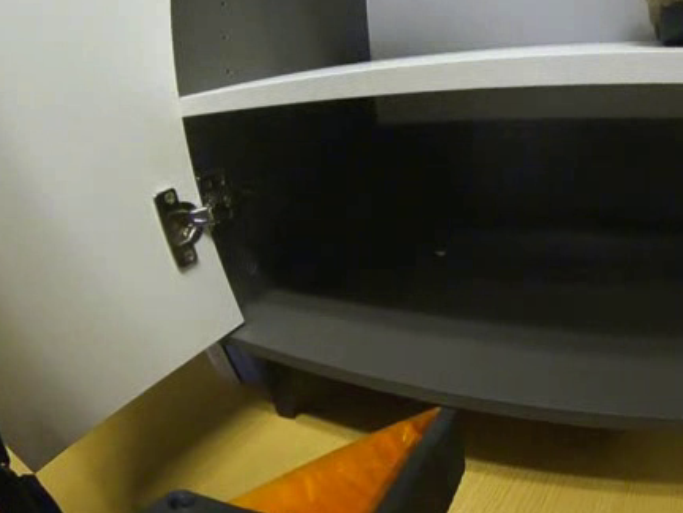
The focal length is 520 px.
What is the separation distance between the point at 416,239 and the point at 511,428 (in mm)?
230

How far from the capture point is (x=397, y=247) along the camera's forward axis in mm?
507

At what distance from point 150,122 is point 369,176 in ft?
0.967

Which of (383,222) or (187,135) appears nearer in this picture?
(187,135)

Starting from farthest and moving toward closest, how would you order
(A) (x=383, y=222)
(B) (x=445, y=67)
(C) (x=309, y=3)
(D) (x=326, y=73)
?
(A) (x=383, y=222) → (C) (x=309, y=3) → (D) (x=326, y=73) → (B) (x=445, y=67)

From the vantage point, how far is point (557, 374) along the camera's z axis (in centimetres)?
27.0

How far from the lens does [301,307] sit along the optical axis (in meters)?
0.430

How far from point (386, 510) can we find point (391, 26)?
1.745ft

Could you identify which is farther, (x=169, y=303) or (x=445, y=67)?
(x=169, y=303)

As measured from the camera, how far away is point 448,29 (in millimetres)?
466

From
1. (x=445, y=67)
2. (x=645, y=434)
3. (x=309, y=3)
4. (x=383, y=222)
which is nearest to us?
(x=445, y=67)

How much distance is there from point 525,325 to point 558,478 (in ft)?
0.472

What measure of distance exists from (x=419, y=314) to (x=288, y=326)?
109mm

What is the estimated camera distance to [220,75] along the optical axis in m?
0.390

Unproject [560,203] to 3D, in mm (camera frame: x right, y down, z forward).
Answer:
(226, -62, 481)

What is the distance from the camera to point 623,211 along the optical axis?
0.440 m

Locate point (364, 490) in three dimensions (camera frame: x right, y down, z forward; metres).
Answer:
(-0.001, 0.064, 0.113)

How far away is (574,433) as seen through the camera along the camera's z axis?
0.363 metres

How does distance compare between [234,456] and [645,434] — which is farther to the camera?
[234,456]

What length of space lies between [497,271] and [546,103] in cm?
20.2

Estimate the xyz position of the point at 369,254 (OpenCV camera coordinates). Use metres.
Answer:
(0.028, -0.003, 0.503)

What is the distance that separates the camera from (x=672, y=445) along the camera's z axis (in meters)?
0.306

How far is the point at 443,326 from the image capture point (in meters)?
0.353
